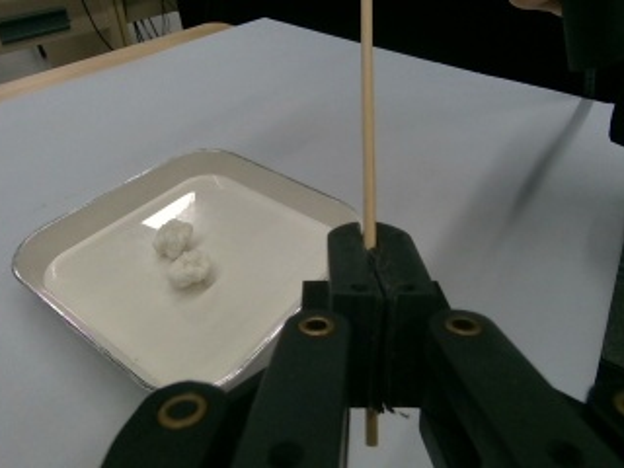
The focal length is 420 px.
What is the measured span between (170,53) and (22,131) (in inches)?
8.10

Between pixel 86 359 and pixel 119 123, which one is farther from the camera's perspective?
pixel 119 123

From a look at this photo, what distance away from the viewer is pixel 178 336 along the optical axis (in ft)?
0.683

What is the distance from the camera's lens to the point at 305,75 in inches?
18.14

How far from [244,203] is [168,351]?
4.57 inches

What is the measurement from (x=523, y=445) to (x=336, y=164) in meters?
0.293

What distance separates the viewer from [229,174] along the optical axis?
12.01 inches

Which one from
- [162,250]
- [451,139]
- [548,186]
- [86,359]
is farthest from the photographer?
[451,139]

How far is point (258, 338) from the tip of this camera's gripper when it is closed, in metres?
0.111

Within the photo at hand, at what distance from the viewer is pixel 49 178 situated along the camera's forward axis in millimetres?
307

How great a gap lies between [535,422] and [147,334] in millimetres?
193

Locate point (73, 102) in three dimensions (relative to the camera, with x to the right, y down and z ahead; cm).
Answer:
(-22.2, -12.3, 39.7)

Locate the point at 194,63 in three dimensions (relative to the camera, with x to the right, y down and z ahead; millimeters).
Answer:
(-132, -191, 476)

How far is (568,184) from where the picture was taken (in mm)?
315

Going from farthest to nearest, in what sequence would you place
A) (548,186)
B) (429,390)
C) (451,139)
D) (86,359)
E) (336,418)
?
1. (451,139)
2. (548,186)
3. (86,359)
4. (429,390)
5. (336,418)

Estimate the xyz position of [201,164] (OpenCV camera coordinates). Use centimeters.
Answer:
(-7.9, -5.0, 30.6)

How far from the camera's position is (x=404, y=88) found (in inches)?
17.37

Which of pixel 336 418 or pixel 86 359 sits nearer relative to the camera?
pixel 336 418

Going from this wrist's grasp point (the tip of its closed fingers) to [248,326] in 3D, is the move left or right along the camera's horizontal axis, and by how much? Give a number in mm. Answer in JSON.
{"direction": "left", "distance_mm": 44}

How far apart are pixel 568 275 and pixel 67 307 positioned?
0.278 meters

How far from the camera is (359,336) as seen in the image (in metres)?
0.080

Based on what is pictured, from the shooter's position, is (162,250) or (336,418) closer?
(336,418)

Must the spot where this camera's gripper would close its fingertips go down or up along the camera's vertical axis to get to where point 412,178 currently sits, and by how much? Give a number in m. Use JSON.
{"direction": "up", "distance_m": 0.049}

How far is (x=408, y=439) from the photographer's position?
0.175 m

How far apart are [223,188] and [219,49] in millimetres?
292

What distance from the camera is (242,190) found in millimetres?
297

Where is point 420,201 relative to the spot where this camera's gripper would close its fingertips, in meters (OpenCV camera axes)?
(0.064, -0.030, 0.182)
